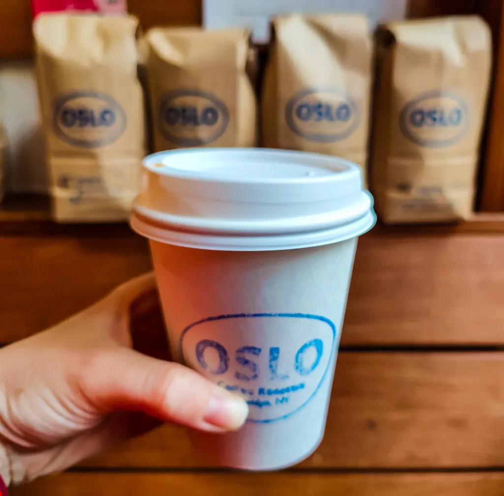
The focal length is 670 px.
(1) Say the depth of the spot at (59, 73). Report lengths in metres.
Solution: I'd say 0.295 m.
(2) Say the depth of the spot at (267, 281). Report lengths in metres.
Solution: I'd say 0.234 m.
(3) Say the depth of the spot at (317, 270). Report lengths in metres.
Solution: I'd say 0.239 m.
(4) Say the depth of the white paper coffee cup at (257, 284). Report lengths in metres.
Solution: I'd say 0.235 m.
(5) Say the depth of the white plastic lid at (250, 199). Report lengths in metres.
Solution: I'd say 0.223 m.
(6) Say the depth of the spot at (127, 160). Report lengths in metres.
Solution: I'd say 0.308 m.
